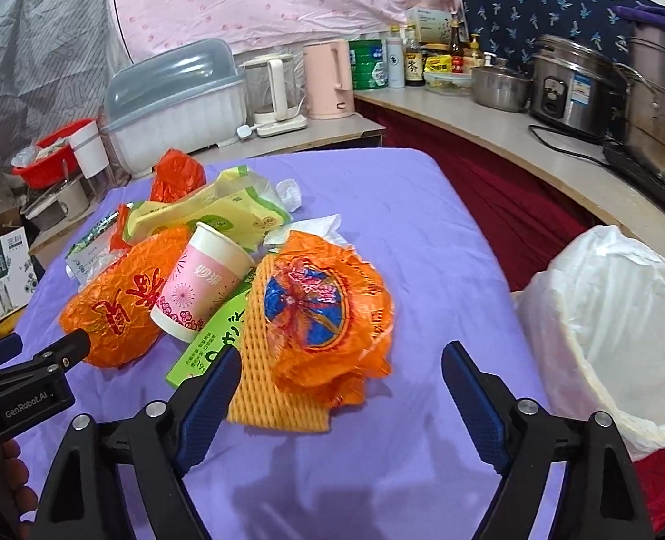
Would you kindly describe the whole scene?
A table covered with a purple cloth holds a pile of crumpled bags, wrappers, a paper cup and a piece of yellow foam netting. Behind and beside it are counters with kitchen appliances, bottles and containers, and a bin lined with a white bag stands on the right. Dark gripper jaws reach in from the bottom of the view.
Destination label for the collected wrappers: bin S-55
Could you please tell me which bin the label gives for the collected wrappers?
The label gives bin S-55 for the collected wrappers.
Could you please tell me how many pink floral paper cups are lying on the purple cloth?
There is one pink floral paper cup on the purple cloth.
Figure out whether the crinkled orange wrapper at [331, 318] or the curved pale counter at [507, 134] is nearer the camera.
The crinkled orange wrapper
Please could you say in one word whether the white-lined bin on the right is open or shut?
Open
